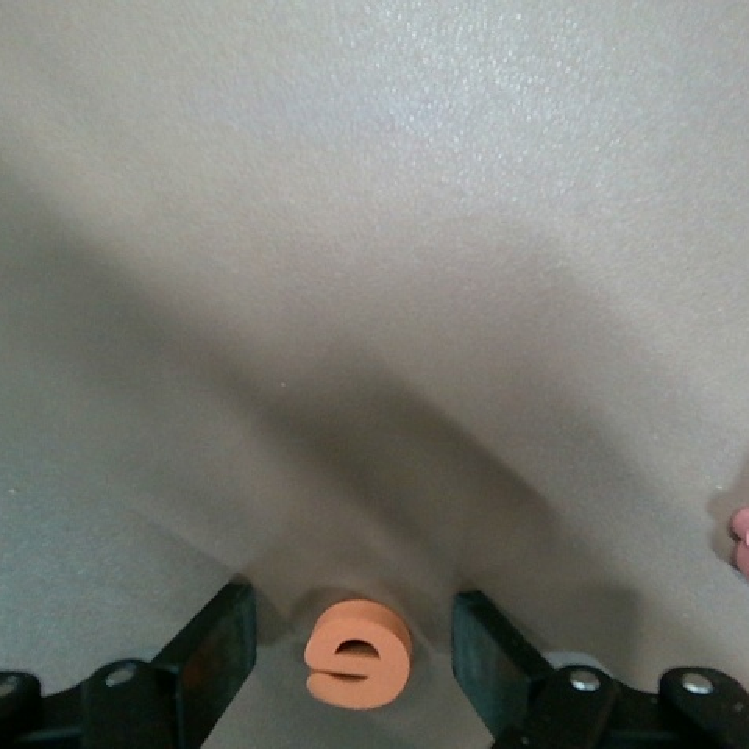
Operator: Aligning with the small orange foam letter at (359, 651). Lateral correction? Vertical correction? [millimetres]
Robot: 2 millimetres right; 0 millimetres down.
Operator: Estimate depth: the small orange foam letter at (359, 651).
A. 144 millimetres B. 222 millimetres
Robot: A. 144 millimetres
